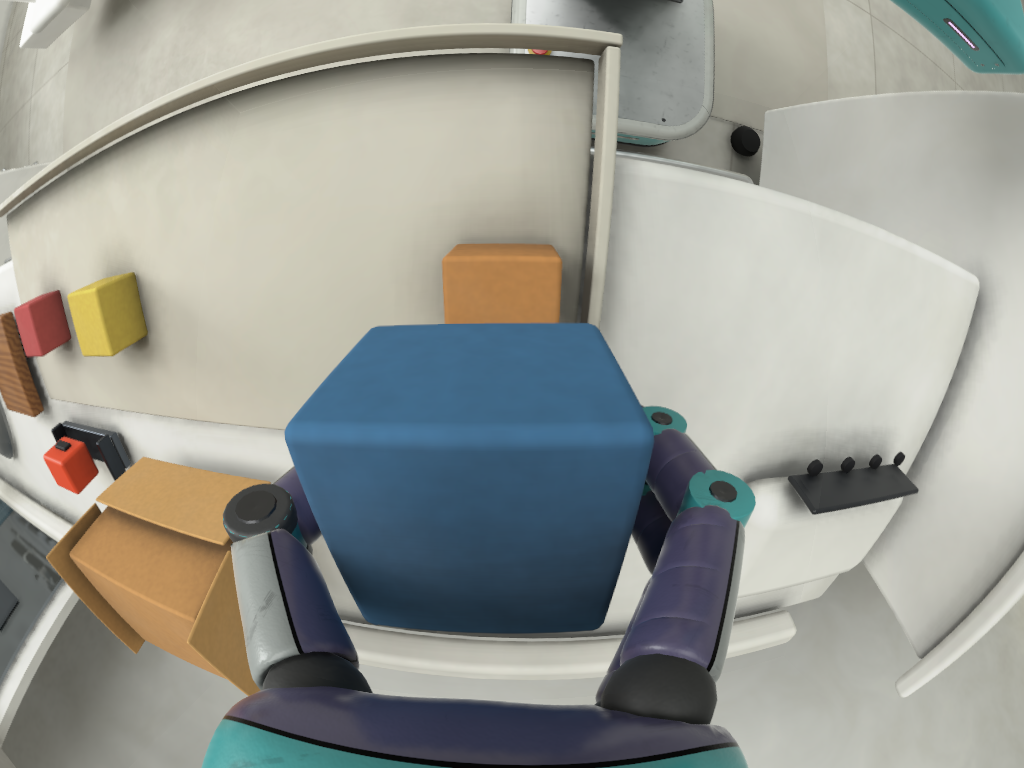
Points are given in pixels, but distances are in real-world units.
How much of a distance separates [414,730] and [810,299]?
34.8 cm

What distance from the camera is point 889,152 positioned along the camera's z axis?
0.35 metres

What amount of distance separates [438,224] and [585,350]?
0.595 ft

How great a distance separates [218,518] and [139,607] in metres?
0.11

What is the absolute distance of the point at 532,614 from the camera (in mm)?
77

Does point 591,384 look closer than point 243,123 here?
Yes

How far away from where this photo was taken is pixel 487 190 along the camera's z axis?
8.58 inches

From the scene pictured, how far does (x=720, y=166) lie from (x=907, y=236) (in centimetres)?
65.9

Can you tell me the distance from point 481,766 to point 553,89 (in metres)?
0.26

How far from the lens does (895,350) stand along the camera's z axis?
0.881 feet

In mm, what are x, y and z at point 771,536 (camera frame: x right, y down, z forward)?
(234, 137, 292)

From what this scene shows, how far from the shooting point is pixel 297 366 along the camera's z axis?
0.893ft

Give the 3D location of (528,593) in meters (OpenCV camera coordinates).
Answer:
(0.003, 0.042, 0.073)

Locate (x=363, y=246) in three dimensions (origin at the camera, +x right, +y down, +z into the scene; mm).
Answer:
(-94, -87, 233)

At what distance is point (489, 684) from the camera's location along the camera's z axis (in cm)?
102.7

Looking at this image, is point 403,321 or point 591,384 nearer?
point 591,384

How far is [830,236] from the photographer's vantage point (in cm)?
22.8

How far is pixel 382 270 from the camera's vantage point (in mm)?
240

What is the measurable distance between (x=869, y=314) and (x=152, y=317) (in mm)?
634

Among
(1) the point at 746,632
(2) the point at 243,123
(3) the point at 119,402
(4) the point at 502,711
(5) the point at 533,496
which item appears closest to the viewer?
(4) the point at 502,711

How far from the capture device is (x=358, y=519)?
2.51 inches

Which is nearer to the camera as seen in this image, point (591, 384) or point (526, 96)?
point (591, 384)

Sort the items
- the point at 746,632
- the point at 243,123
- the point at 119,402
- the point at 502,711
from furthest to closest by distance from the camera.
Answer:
the point at 746,632 > the point at 119,402 > the point at 243,123 > the point at 502,711
